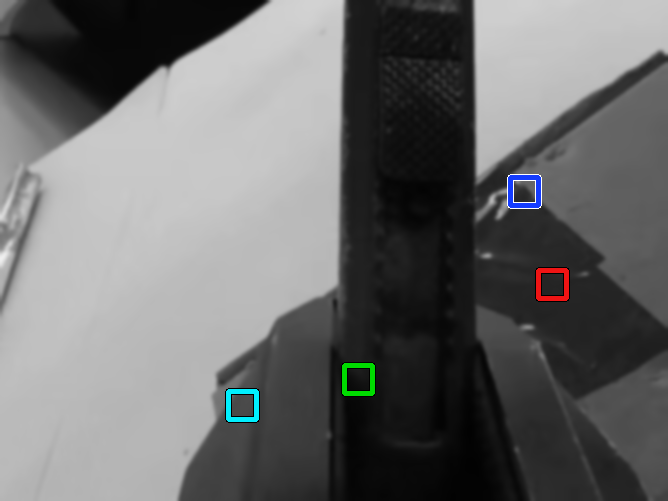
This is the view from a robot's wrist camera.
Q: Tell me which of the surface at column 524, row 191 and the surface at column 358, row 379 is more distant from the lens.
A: the surface at column 524, row 191
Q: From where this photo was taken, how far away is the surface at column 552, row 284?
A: roughly 15.2 cm
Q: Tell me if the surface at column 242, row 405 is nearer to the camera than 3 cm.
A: no
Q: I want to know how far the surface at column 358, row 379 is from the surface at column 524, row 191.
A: roughly 12.0 cm
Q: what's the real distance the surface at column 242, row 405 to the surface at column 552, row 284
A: roughly 10.0 cm
